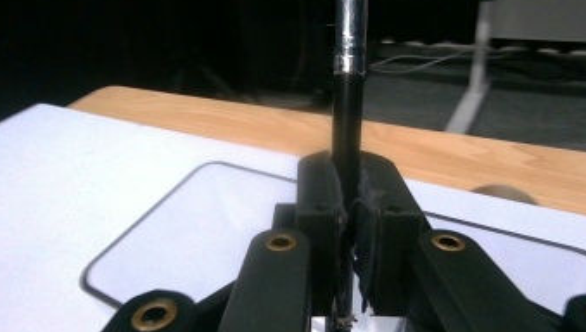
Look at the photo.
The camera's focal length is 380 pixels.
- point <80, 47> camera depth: 1119 millimeters
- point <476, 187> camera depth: 280 millimeters
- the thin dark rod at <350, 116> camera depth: 94 millimeters
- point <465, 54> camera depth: 1849 millimeters
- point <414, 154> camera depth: 325 millimeters
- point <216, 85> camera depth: 1589 millimeters
